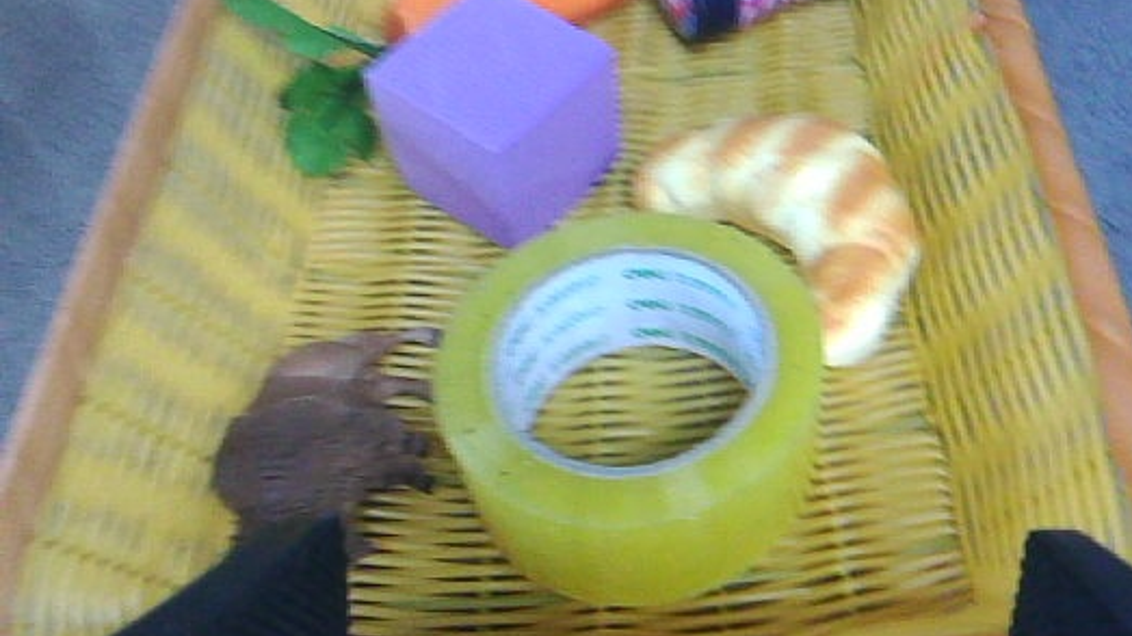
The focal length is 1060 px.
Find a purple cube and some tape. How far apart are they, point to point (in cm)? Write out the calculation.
Purple cube: pixel (498, 102), depth ≈ 35.2 cm
Tape: pixel (641, 535), depth ≈ 26.7 cm
Difference in the image plane ≈ 13.7 cm
Depth difference = 35.2 - 26.7 = 8.5 cm
Distance = √(difference in the image plane² + depth difference²) = √(13.7² + 8.5²) = 16.1 cm
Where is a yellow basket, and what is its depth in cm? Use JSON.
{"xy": [1003, 418], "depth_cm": 31.0}
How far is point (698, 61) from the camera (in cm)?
44.3
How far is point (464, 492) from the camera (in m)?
0.328
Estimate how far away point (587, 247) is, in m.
0.328
